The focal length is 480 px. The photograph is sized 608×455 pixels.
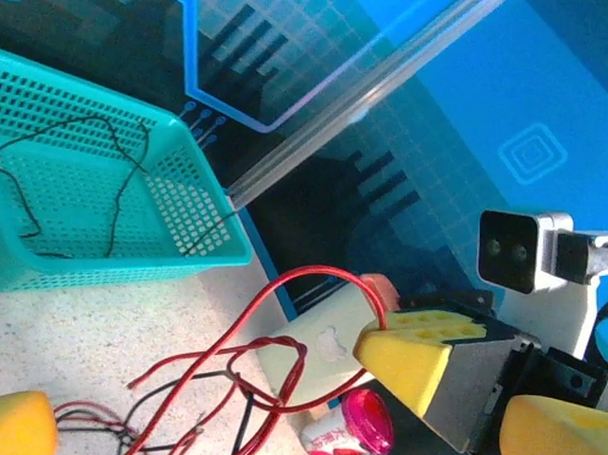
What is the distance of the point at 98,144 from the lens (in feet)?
2.087

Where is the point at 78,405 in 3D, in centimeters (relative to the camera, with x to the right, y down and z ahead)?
(-21.4, 17.0, 43.0)

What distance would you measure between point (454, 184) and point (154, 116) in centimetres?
48.6

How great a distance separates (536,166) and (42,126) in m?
0.694

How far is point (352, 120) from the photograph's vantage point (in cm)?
89.4

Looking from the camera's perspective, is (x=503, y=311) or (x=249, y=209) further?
(x=249, y=209)

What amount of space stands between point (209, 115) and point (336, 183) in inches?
10.74

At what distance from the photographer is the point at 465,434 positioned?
22.2 cm

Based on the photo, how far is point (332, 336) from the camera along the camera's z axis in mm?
654

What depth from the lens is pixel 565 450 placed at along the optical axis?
77 millimetres

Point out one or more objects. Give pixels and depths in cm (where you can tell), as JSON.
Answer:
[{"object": "red-capped bottle", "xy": [348, 422], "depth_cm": 63.3}, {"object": "black cable", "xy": [116, 210]}]

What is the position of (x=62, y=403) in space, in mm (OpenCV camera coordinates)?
(-224, 164, 419)

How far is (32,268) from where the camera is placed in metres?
0.355

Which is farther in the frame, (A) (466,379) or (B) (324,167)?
(B) (324,167)

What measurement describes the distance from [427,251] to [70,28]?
2.006ft

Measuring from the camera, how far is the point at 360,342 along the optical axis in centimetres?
22.4

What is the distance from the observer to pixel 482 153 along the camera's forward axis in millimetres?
784

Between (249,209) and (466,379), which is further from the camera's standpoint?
(249,209)
